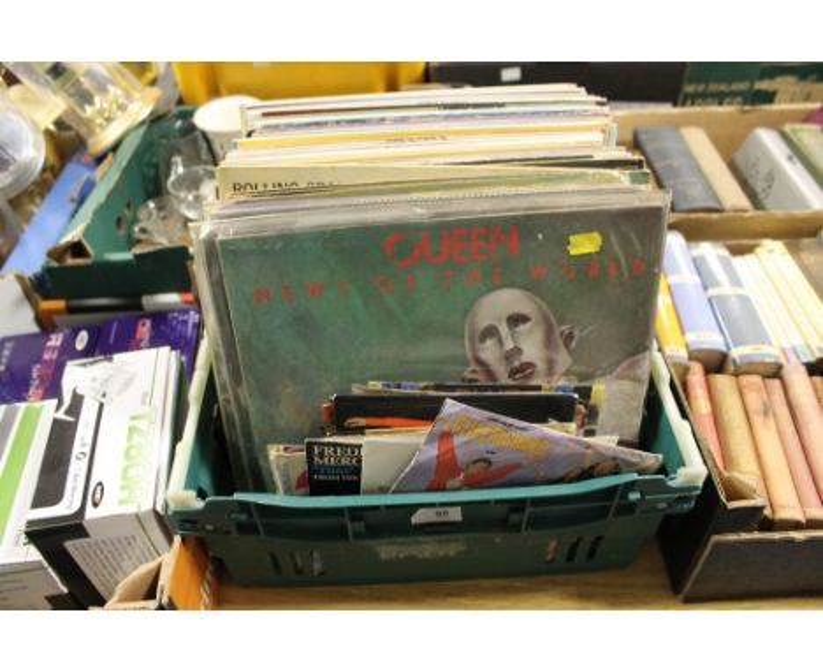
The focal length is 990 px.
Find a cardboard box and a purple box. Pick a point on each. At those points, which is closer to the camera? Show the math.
Cardboard box: pixel (108, 470), depth ~ 70.4 cm
Purple box: pixel (153, 335), depth ~ 87.1 cm
Comparison: 70.4 < 87.1
Closer: cardboard box
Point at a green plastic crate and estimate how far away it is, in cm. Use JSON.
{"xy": [426, 516], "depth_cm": 66.3}
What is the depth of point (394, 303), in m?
0.659
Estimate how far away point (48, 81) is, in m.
1.030
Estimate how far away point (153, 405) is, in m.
0.748
